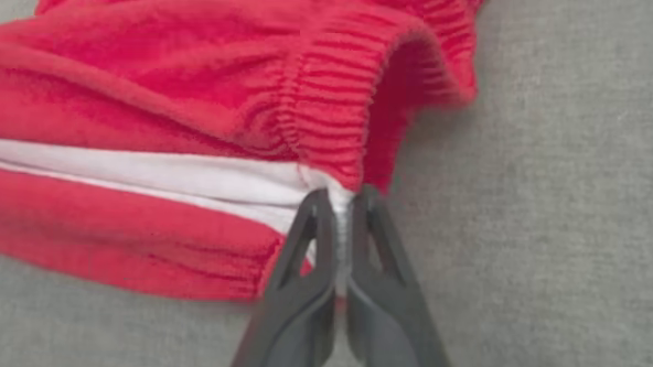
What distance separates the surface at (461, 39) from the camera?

153 mm

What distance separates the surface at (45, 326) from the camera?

203 mm

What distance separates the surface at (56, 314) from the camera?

203 mm

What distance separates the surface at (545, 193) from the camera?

139 mm

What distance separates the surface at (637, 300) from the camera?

120 mm

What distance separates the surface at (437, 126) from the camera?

162 mm

